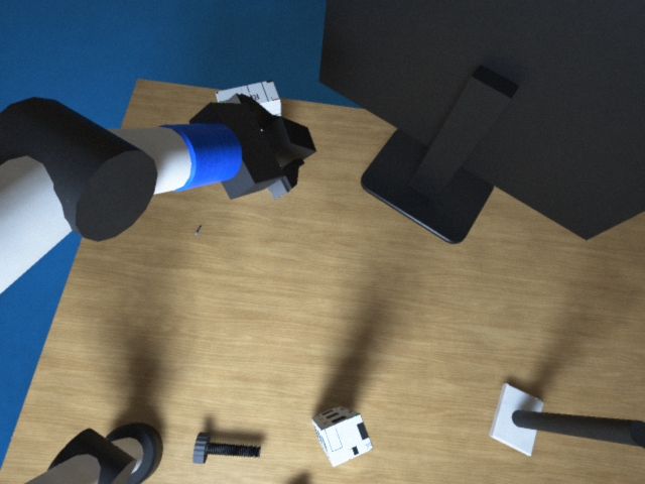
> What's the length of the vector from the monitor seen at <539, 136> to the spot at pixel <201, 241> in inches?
21.1 in
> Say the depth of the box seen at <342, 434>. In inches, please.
15.7 in
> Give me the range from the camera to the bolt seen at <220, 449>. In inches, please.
21.0 in
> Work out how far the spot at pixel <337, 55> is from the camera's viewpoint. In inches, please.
24.1 in
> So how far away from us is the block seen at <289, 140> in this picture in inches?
16.1 in
